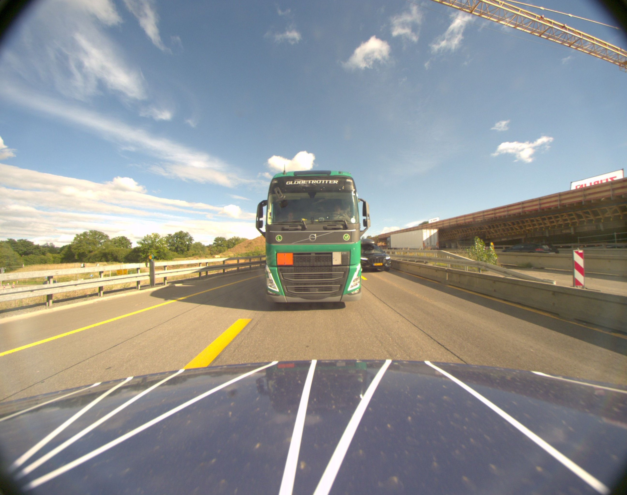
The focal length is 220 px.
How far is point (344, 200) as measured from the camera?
570 cm

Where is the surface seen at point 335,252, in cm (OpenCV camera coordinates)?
(52, 6, 555)

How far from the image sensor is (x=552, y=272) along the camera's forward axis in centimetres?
1117

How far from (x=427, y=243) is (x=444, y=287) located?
93.9 feet

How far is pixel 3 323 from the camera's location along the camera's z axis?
5.67 m

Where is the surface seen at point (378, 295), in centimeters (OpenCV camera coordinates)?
(218, 155, 753)

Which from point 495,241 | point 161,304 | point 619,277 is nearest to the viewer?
point 161,304

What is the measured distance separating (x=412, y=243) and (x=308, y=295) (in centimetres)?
3765

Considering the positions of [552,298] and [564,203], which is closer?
[552,298]

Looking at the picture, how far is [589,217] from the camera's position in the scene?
20.6m

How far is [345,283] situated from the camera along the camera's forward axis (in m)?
5.57

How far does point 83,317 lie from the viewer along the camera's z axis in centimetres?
600

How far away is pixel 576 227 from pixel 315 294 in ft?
100

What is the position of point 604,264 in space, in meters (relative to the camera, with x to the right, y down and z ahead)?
(13.69, 0.68, 10.40)

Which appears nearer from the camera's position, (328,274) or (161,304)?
(328,274)

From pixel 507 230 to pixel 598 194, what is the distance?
1145cm

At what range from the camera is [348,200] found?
560 cm

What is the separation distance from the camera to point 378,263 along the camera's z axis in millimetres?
13032

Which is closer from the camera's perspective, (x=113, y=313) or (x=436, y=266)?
(x=113, y=313)

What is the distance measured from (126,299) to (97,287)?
0.93 metres

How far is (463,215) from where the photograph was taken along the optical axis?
3407 cm

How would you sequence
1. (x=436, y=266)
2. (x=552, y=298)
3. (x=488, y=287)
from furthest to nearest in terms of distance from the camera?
(x=436, y=266)
(x=488, y=287)
(x=552, y=298)

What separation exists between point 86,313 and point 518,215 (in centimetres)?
3598
